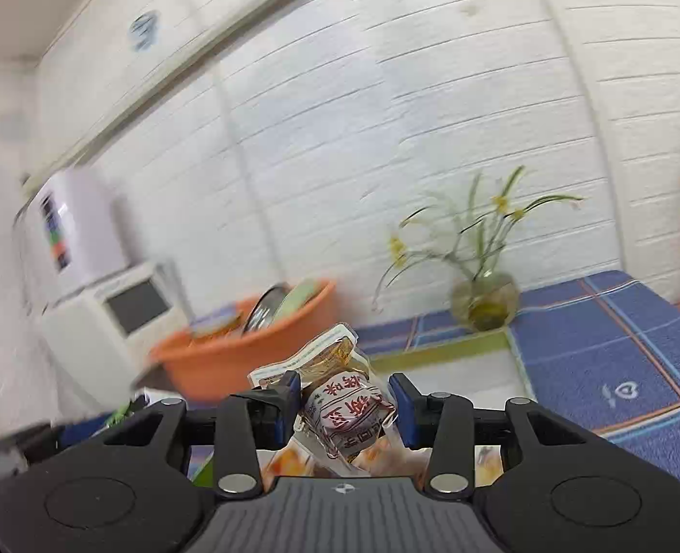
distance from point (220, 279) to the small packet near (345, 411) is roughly 729 millimeters
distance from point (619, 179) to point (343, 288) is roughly 573 millimeters
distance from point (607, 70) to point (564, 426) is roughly 689 millimeters
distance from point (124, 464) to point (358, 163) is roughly 631 millimeters
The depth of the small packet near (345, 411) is 121 millimeters.
